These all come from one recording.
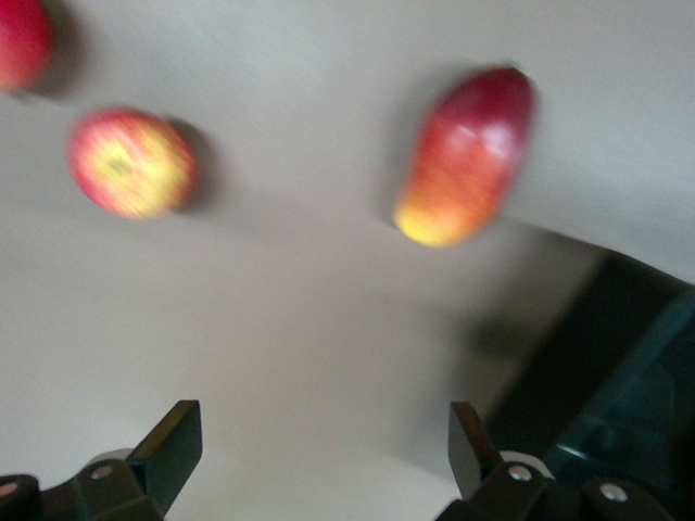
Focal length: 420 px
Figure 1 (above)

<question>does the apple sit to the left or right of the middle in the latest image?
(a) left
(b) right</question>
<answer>a</answer>
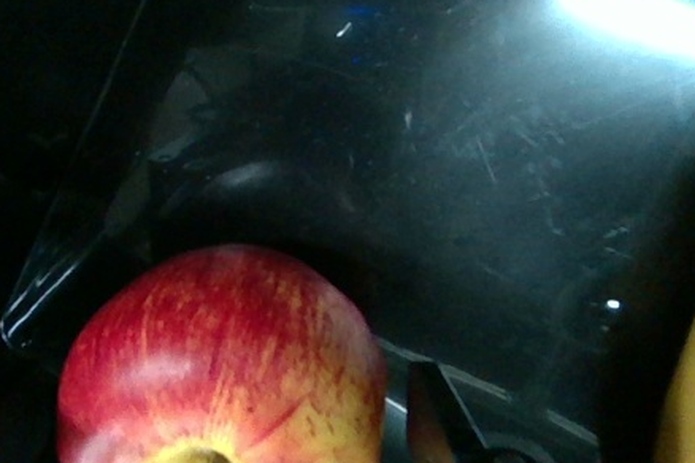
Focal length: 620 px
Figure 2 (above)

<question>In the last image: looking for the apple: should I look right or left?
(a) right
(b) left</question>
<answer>b</answer>
